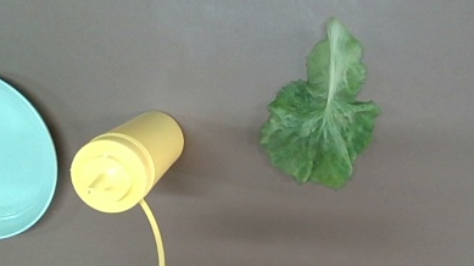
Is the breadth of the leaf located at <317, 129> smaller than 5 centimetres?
no
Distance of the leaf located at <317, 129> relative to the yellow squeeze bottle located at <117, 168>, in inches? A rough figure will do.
9 inches or so.
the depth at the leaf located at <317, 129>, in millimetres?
Estimated at 505 millimetres.
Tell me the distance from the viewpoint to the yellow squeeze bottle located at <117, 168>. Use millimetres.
Estimated at 368 millimetres.
